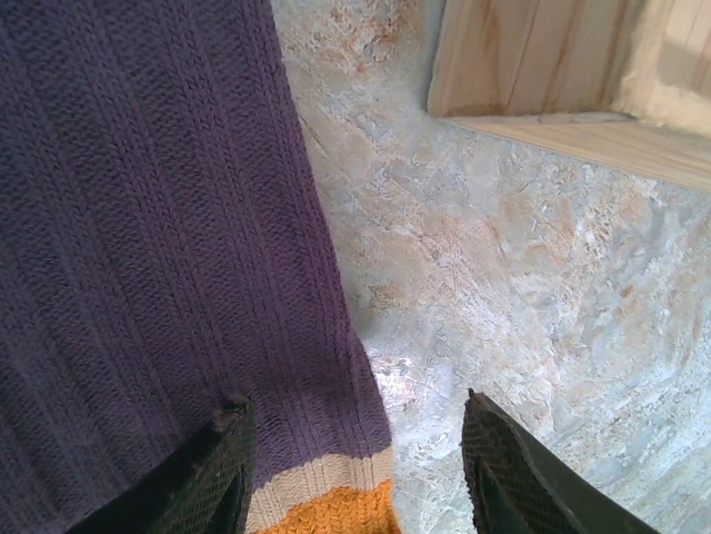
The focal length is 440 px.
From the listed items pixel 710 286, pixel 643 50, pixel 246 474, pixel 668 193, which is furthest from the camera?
pixel 710 286

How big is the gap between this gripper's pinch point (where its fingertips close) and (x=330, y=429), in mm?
13

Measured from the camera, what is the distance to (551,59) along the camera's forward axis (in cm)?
6.6

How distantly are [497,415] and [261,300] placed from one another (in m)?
0.051

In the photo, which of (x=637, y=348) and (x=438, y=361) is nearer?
(x=438, y=361)

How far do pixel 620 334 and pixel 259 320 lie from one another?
129mm

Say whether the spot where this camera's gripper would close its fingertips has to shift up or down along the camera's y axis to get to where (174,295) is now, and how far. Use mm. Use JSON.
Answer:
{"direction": "up", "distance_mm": 28}

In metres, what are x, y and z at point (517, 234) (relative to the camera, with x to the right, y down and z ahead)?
(0.045, -0.010, 0.121)

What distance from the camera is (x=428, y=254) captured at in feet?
0.367

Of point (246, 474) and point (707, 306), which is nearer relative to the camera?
point (246, 474)

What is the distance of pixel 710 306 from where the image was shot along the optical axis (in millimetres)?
169

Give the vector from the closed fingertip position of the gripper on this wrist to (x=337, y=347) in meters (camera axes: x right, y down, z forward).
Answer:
(-0.005, -0.015, 0.003)

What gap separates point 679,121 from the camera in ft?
0.202

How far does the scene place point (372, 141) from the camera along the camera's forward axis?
9.8cm

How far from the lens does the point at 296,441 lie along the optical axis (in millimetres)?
102

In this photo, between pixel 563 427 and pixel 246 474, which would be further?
pixel 563 427

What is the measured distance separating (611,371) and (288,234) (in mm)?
133

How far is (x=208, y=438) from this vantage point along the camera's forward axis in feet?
0.238

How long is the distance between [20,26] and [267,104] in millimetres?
39

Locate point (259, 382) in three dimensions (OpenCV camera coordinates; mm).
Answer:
(-21, 24, 94)

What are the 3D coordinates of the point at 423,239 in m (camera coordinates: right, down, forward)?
(0.018, -0.007, 0.110)

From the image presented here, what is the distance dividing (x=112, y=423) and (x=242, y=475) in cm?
2.8

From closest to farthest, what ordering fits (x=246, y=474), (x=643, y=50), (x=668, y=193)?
(x=643, y=50), (x=246, y=474), (x=668, y=193)

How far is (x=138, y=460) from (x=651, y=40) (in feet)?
0.370

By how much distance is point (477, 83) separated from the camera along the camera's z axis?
0.082m

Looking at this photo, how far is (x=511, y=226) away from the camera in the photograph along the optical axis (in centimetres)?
12.0

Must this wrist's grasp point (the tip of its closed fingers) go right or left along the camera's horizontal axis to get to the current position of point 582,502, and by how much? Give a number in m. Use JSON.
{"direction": "right", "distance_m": 0.028}
